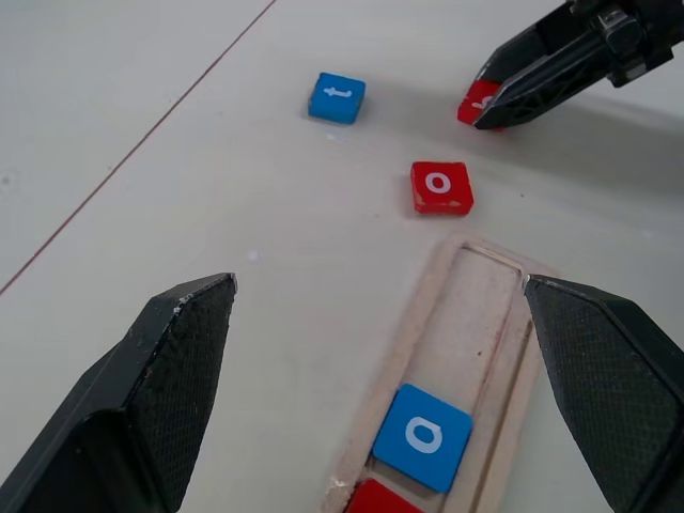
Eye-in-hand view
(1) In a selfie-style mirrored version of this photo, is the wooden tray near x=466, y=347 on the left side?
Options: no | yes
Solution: yes
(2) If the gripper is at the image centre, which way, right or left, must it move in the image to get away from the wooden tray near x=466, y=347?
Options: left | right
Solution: left
